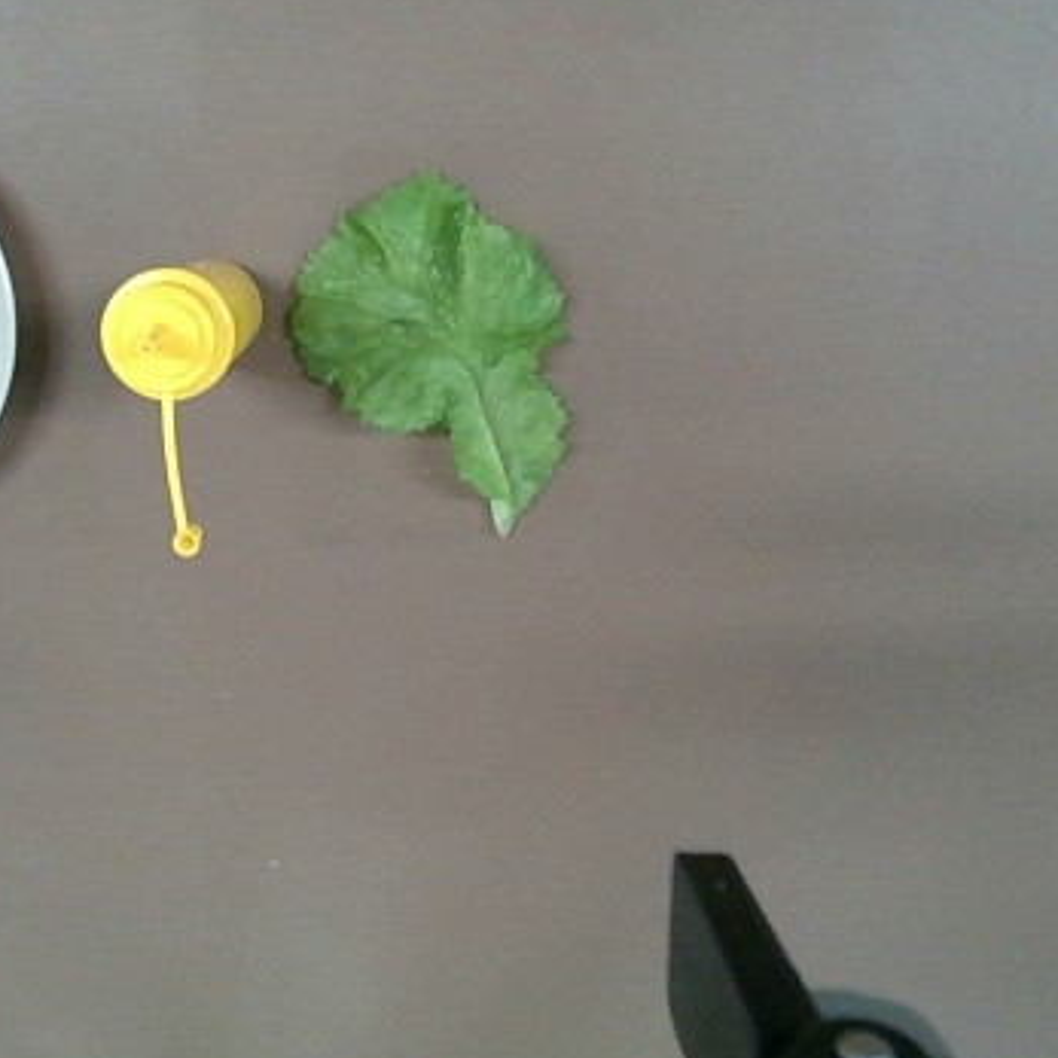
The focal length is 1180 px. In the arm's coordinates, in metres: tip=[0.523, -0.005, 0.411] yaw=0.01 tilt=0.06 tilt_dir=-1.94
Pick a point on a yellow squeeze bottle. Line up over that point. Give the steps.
Yellow squeeze bottle: at (178, 324)
Where the gripper would land: (399, 435)
Gap right in the picture ~ -0.072 m
Gap up in the picture ~ 0.062 m
Picture right, in the arm's axes = (cos(yaw), sin(yaw)) = (cos(0.01), sin(0.01)) = (1.000, 0.010)
Picture up, in the arm's axes = (-sin(yaw), cos(yaw)) = (-0.010, 1.000)
Move = gap right * picture right + gap up * picture up = -0.072 * (1.000, 0.010) + 0.062 * (-0.010, 1.000) = (-0.073, 0.061) m
Target = tip + move = (0.523, -0.005) + (-0.073, 0.061) = (0.450, 0.056) m
Distance to move = sqrt((-0.073)**2 + 0.061**2) = 0.095 m
Lined up to begin with (within 0.02 m)? 0.095 >= 0.02, so no
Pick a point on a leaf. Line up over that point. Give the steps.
Leaf: at (428, 309)
Where the gripper would land: (399, 435)
Gap right in the picture ~ 0.015 m
Gap up in the picture ~ 0.058 m
Picture right, in the arm's axes = (cos(yaw), sin(yaw)) = (cos(0.01), sin(0.01)) = (1.000, 0.010)
Picture up, in the arm's axes = (-sin(yaw), cos(yaw)) = (-0.010, 1.000)
Move = gap right * picture right + gap up * picture up = 0.015 * (1.000, 0.010) + 0.058 * (-0.010, 1.000) = (0.014, 0.058) m
Target = tip + move = (0.523, -0.005) + (0.014, 0.058) = (0.537, 0.053) m
Distance to move = sqrt(0.014**2 + 0.058**2) = 0.060 m
Lined up to begin with (within 0.02 m)? 0.060 >= 0.02, so no
